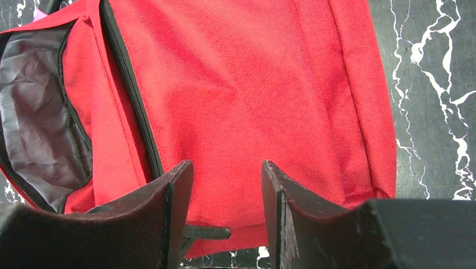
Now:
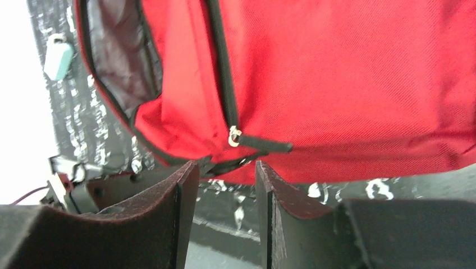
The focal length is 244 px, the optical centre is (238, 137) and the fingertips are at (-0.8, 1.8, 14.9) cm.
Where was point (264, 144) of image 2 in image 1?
[204, 232]
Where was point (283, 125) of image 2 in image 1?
[219, 209]
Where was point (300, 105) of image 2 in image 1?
[232, 189]
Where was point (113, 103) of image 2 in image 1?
[33, 199]
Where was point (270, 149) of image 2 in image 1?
[211, 237]
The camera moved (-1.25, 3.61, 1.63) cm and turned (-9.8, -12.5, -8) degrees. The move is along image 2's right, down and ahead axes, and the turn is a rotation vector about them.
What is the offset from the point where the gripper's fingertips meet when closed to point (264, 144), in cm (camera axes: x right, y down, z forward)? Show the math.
In image 1: (204, 232)
Lens distortion: small
Corrected for the turn = (204, 232) rotated by (9.8, 12.5, 8) degrees = (248, 184)
Disparity in y = 184 - 144 = 40 px
Pixels from centre = 184 - 137 = 47 px
Depth = (focal length * move down - pixels from centre * move ahead) / disparity = (244 * 3.61 - 47 * 1.63) / 40 = (880.84 - 76.61) / 40 = 804.23 / 40 = 20.1 cm
Right of the camera = (x - centre x) * depth / focal length = (264 - 238) * 20.1 / 244 = 2.1 cm
Down from the camera = (y - centre y) * depth / focal length = (144 - 137) * 20.1 / 244 = 0.6 cm
From the fingertips = (right, down, depth) - fingertips = (2.1, 0.6, 20.1) - (-0.8, 1.8, 14.9) = (2.9, -1.2, 5.2) cm
Between the fingers? no
